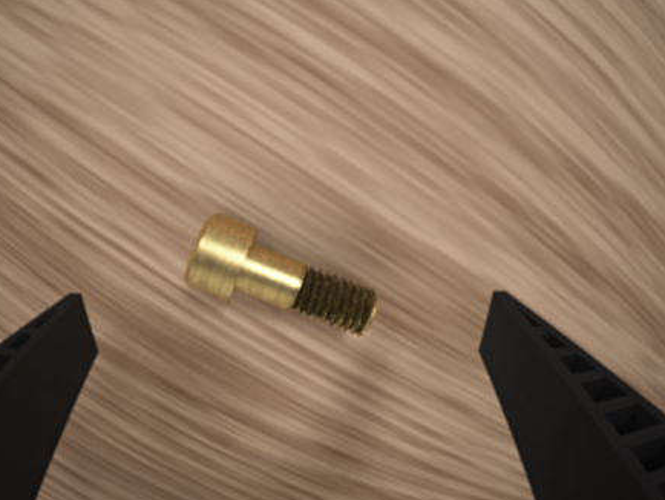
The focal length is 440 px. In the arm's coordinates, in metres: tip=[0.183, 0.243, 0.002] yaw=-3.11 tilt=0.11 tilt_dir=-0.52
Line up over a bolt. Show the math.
Bolt: at (273, 276)
Spot straight below the gripper: (305, 233)
Offset right in the picture ~ -0.008 m
Offset up in the picture ~ -0.006 m
Picture right, in the arm's axes = (cos(yaw), sin(yaw)) = (cos(-3.11), sin(-3.11)) = (-1.000, -0.032)
Picture up, in the arm's axes = (-sin(yaw), cos(yaw)) = (0.032, -1.000)
Move = offset right * picture right + offset up * picture up = -0.008 * (-1.000, -0.032) + (-0.006) * (0.032, -1.000) = (0.008, 0.006) m
Goal = tip + move = (0.183, 0.243) + (0.008, 0.006) = (0.191, 0.249) m
Length of the move = sqrt(0.008**2 + 0.006**2) = 0.010 m
Lined up before the move (within 0.02 m)? 0.010 < 0.02, so yes
